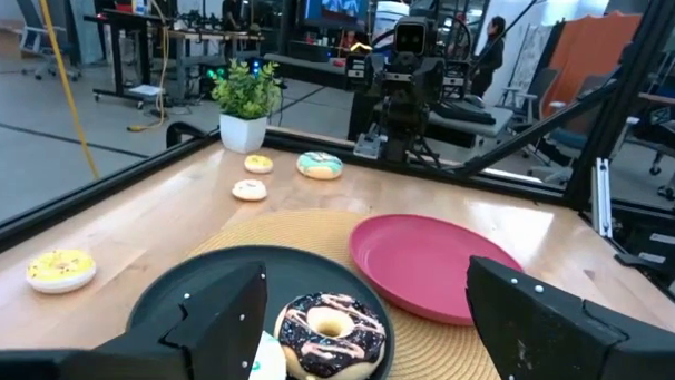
Query: Should the gripper go down or up in the frame to widen its gap from the black plate located at (x=303, y=273)?
Result: up
Query: Which direction in the image, down or up, should the chocolate-iced donut located at (x=331, y=334) be moved toward the red plate located at (x=412, y=250)?
Result: up
Query: right or left: where does the red plate located at (x=412, y=250) have to go to get to the black plate located at (x=303, y=273)?
Result: left
Query: Along the horizontal axis of the image, is the red plate located at (x=412, y=250) left or right of the white donut located at (x=250, y=190)?
Result: right
Query: The black plate located at (x=303, y=273) is the goal: which vertical direction on screen gets the white donut located at (x=250, y=190) there?
Result: down
Query: Suppose the chocolate-iced donut located at (x=331, y=334) doesn't move. Would the white donut located at (x=250, y=190) have to travel farther from the camera or closer to the camera to reach it?
Result: closer
